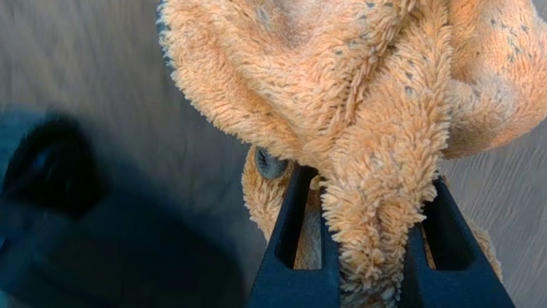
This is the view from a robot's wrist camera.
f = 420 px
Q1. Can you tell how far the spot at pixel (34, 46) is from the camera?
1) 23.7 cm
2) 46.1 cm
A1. 2

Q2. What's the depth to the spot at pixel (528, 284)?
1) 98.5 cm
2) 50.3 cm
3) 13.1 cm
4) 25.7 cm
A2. 2

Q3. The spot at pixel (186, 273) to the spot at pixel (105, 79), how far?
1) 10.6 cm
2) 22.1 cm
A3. 2

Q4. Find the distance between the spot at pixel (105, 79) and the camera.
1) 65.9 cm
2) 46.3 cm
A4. 2

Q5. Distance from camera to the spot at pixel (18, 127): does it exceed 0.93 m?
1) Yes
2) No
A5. 2

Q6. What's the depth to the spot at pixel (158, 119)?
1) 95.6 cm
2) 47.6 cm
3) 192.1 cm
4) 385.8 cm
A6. 2

